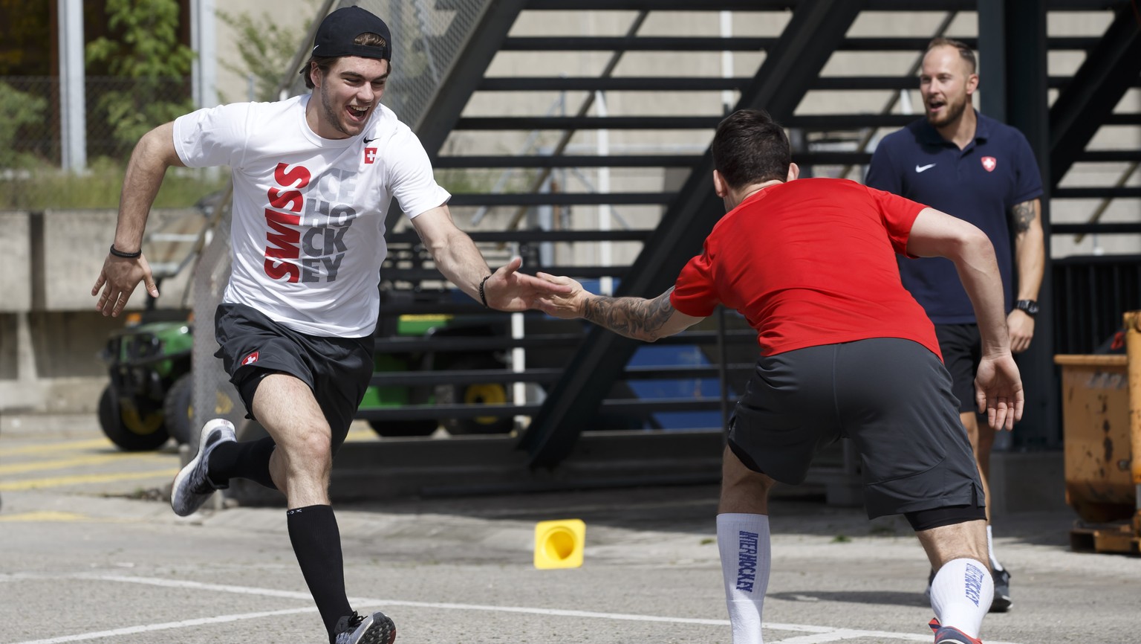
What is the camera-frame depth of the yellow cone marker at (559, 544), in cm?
1696.9
